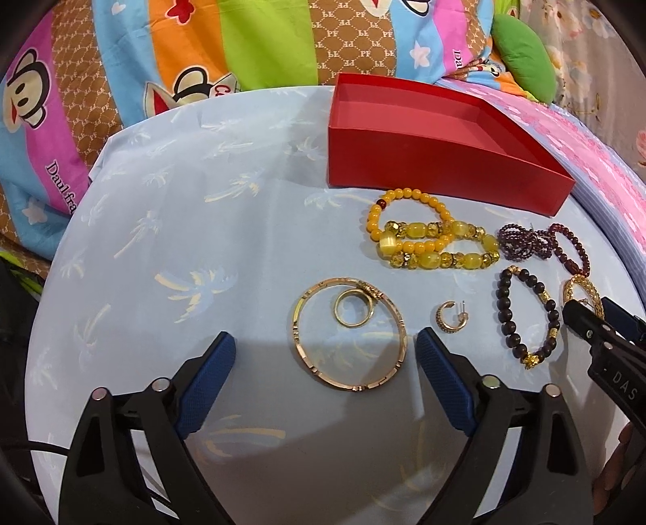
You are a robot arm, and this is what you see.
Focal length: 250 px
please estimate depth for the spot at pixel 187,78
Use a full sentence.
The distance between the camera and the spot at pixel 187,78 comes out to 0.273 meters.

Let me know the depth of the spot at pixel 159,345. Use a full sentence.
The spot at pixel 159,345 appears at a camera distance of 0.111 meters.

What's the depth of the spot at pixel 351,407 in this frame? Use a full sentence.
The depth of the spot at pixel 351,407 is 0.096 meters.

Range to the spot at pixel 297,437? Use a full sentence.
The z-distance from the camera to the spot at pixel 297,437 is 0.088 meters.

